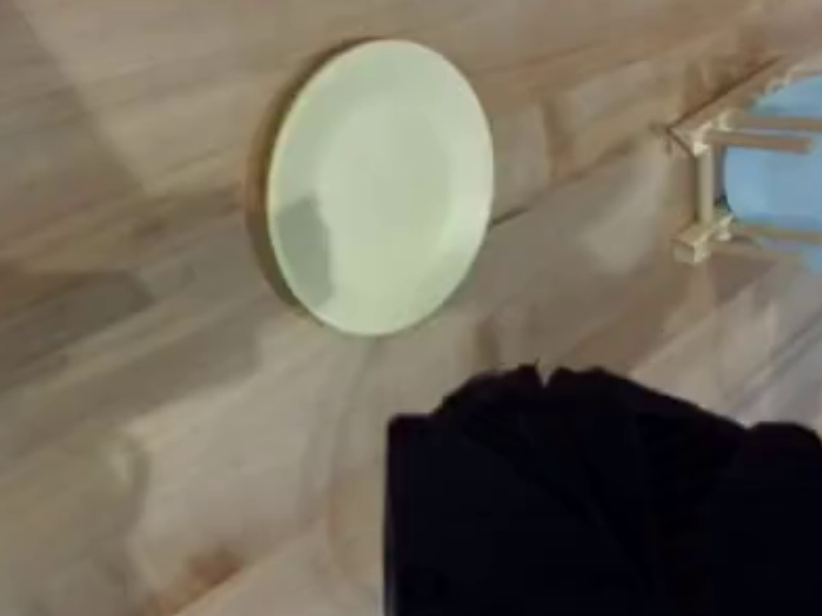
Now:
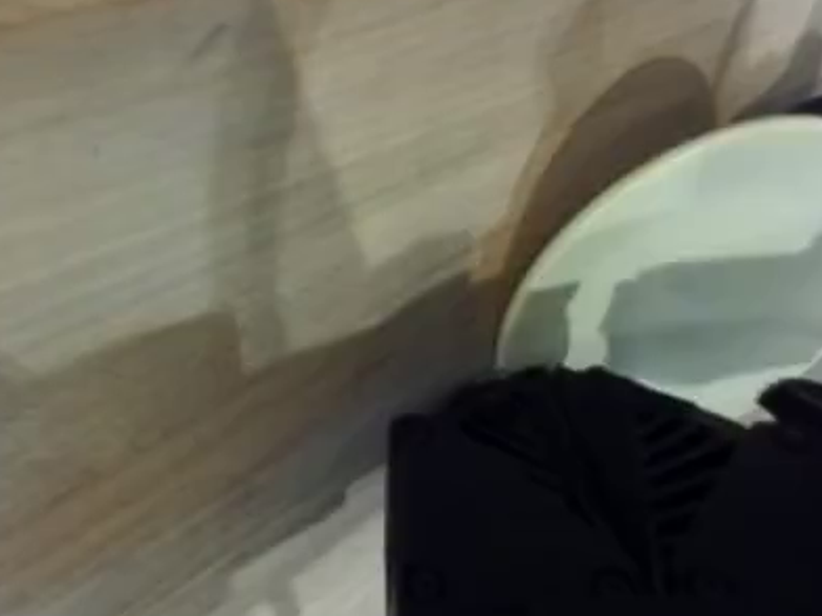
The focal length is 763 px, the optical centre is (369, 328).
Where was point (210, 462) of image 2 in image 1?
[25, 277]
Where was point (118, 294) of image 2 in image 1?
out of view
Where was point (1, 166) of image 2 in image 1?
out of view
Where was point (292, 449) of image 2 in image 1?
[92, 282]
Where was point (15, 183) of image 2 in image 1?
out of view
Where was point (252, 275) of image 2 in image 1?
[32, 149]
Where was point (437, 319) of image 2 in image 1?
[200, 203]
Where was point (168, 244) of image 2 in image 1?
out of view
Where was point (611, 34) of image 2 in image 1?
[301, 10]
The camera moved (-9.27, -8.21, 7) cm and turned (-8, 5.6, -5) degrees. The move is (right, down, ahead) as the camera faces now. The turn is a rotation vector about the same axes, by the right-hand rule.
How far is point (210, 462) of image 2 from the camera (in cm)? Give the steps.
In image 1: (25, 277)
Lens distortion: small
Without the rotation = (25, 277) rotated by (8, -5.6, 5) degrees = (-67, 127)
Shift in y = 127 - 462 = -335 px
Pixels from centre = 127 - 328 = -201 px
Depth = (focal length * move down - pixels from centre * move ahead) / shift = (763 * (-8.21) - (-201) * 7) / (-335) = (-6264.23 - (-1407)) / (-335) = -4857.23 / (-335) = 14.5 cm
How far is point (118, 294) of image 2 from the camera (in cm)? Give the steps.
In image 1: out of view, so can't triangulate
Estimated depth ~ 11.6 cm
